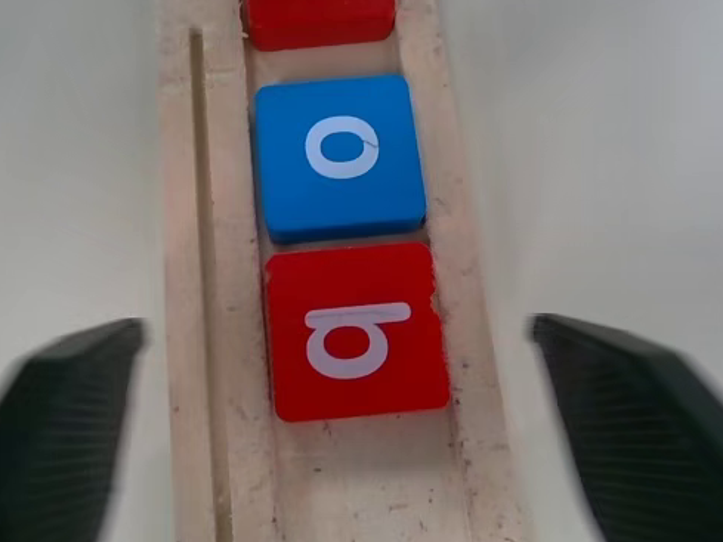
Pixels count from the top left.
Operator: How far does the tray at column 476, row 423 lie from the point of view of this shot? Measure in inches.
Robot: 4.2
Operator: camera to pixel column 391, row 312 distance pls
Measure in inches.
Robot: 4.0
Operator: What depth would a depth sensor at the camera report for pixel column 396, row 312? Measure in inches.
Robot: 4.0
